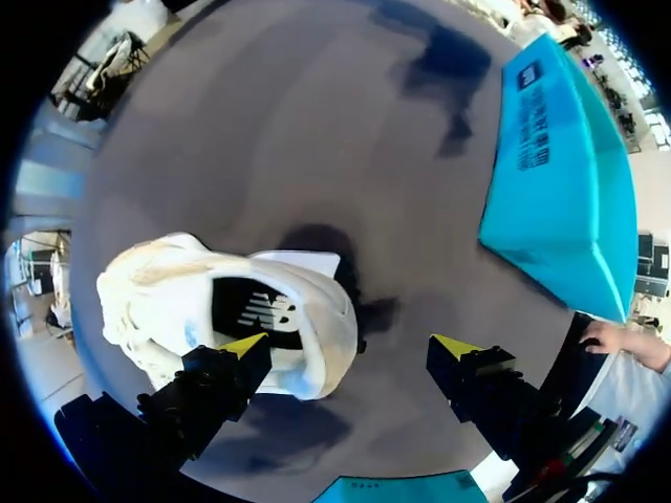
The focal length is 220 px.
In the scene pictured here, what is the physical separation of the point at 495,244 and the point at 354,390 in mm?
216

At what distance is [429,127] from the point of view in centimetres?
20.3

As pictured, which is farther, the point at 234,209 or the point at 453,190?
the point at 453,190

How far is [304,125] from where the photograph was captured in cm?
19.0

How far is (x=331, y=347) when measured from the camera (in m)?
0.10

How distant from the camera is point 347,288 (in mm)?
203

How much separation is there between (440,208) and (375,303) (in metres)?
0.12

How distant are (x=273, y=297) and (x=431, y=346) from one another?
0.11 meters

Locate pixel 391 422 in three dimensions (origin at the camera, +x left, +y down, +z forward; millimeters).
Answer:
(-53, 211, 221)

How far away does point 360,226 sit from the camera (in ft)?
0.66

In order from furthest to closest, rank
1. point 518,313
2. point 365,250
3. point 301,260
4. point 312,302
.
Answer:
1. point 518,313
2. point 365,250
3. point 301,260
4. point 312,302

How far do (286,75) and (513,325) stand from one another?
0.42m

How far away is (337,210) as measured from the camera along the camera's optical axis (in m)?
0.20

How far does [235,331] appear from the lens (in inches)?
6.02

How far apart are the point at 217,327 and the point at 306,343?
0.11 m

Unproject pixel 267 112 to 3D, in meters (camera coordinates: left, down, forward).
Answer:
(0.087, -0.153, 0.184)

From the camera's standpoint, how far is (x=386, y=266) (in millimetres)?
206

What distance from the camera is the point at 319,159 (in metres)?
0.19

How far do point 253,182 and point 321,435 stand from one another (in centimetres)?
30.5

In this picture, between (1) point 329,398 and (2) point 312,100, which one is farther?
(1) point 329,398

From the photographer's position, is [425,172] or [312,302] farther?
[425,172]

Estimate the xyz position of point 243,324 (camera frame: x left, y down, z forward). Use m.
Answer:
(0.084, 0.052, 0.154)

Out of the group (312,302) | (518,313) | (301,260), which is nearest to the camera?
(312,302)
